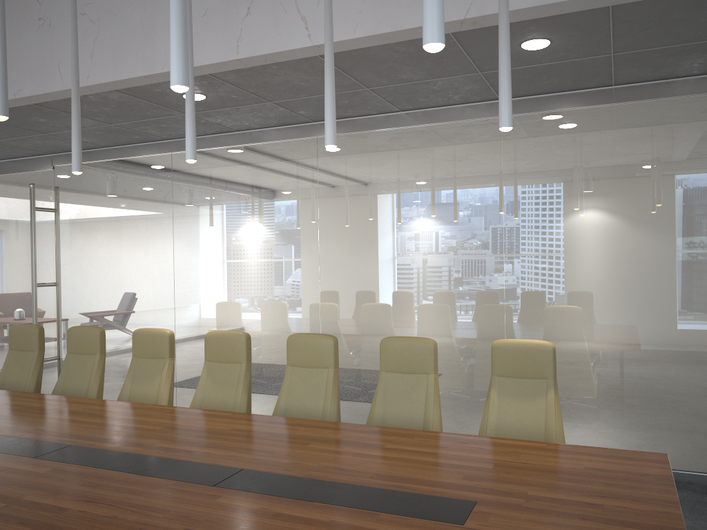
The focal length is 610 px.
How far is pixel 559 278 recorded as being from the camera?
18.8ft

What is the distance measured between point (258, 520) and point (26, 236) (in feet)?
24.5

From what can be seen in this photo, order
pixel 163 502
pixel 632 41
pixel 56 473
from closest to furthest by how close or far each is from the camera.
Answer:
pixel 163 502 < pixel 56 473 < pixel 632 41

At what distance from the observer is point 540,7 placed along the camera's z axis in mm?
3730

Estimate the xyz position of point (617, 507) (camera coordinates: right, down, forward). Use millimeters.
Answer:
(1124, 1033, 2606)

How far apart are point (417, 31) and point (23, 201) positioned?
6.77m

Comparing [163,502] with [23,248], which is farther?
[23,248]

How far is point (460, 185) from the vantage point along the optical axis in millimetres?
6092

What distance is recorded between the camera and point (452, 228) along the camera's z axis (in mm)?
6129

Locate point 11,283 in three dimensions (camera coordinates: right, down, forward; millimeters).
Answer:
(-4849, 269, 8679)

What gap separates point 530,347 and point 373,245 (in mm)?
2616

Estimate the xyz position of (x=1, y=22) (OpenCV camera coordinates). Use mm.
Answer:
(-1563, -1076, 2715)

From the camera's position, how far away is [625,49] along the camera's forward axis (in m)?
4.53

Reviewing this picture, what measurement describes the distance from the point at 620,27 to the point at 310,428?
336 centimetres

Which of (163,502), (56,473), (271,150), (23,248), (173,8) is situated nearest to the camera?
(173,8)

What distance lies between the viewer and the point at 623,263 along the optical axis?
18.1ft

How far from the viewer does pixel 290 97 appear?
568cm

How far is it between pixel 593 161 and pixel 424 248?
1777mm

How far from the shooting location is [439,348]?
20.3 feet

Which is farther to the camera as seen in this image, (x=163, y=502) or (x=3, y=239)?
(x=3, y=239)

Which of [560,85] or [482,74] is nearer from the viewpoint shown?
[482,74]

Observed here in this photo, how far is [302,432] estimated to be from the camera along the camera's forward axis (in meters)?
3.86

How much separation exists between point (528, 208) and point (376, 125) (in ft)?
5.88
